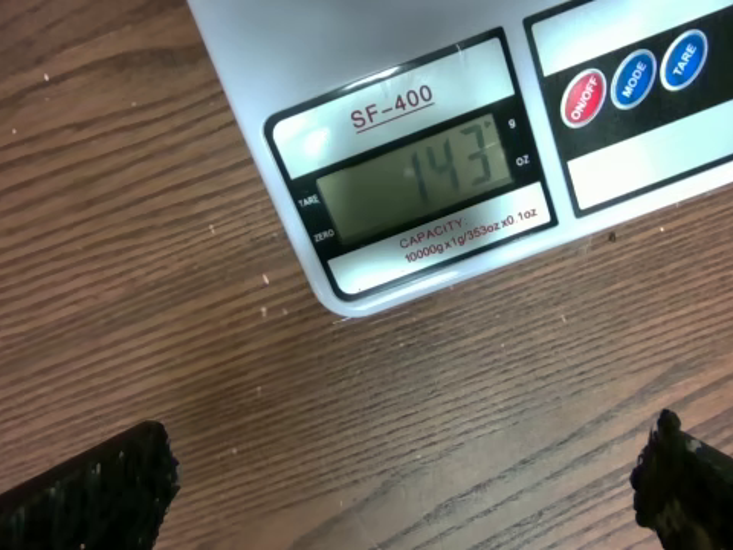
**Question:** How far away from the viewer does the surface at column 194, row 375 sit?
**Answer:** about 17.2 centimetres

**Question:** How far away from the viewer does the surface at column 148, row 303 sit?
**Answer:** about 16.9 centimetres

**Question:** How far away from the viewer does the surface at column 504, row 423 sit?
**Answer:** about 16.8 centimetres

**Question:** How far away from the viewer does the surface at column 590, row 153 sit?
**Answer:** about 13.4 centimetres

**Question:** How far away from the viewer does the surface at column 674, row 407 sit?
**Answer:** about 16.2 centimetres

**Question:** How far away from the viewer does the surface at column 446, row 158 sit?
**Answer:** about 13.5 centimetres

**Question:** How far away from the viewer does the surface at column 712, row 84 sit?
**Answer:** about 12.7 centimetres

